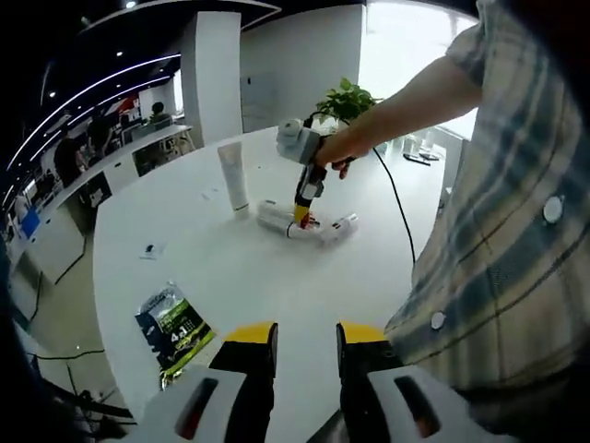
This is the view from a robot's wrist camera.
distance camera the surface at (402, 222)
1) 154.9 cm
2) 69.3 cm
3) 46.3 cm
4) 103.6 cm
3
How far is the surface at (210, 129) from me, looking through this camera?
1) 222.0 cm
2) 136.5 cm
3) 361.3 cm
1
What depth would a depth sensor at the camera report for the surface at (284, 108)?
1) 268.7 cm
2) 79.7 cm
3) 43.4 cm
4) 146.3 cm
1
